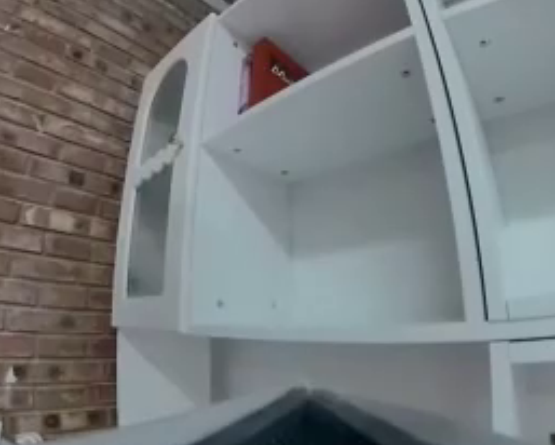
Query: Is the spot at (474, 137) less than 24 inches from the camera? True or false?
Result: True.
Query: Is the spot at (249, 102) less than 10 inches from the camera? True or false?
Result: False.
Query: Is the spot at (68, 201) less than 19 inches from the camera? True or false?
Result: False.
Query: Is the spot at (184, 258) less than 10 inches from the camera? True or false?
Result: False.
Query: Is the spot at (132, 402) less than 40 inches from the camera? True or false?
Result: True.
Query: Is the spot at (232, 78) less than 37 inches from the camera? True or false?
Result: True.
